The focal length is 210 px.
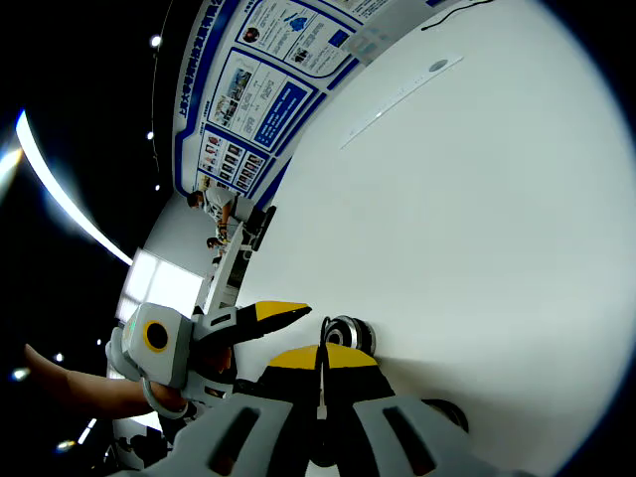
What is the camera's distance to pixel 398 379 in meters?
0.103

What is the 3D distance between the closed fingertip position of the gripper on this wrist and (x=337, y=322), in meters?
0.023

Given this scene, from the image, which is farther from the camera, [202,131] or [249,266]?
[202,131]

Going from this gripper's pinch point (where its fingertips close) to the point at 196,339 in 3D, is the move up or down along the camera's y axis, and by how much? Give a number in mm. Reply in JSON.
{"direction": "down", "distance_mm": 27}

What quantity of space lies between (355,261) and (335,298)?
40 mm

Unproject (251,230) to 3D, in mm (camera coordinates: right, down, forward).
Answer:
(-766, -165, 2208)

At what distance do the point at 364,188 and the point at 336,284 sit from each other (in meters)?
0.118

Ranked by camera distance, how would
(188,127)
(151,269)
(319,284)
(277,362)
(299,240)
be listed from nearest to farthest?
(277,362), (319,284), (299,240), (188,127), (151,269)

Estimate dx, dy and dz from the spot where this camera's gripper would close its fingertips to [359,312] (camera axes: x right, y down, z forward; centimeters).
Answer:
(2.6, -0.8, 3.6)

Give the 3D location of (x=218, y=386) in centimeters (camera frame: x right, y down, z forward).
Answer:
(-8.7, 11.9, 13.2)

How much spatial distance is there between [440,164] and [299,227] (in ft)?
0.885

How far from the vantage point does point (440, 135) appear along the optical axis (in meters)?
0.158

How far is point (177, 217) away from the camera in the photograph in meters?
3.946

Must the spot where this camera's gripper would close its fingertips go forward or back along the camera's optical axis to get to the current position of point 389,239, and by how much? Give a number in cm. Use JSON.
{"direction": "forward", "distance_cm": 4.4}

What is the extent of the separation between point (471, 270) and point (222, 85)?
2.704 meters

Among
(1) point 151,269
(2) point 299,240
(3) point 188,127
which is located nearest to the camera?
(2) point 299,240

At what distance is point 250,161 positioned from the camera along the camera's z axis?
9.395 ft

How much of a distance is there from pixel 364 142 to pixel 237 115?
8.388ft

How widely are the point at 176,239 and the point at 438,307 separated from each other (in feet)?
16.353

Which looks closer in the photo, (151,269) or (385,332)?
(385,332)

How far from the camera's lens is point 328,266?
0.232 meters

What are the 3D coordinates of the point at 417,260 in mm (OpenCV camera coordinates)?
(66, 11, 135)

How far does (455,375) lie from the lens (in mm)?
77

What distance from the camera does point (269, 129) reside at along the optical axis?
227.8 centimetres

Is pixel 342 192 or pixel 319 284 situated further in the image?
pixel 342 192

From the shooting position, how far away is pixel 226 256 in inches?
76.09

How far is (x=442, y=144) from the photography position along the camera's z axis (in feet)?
0.500
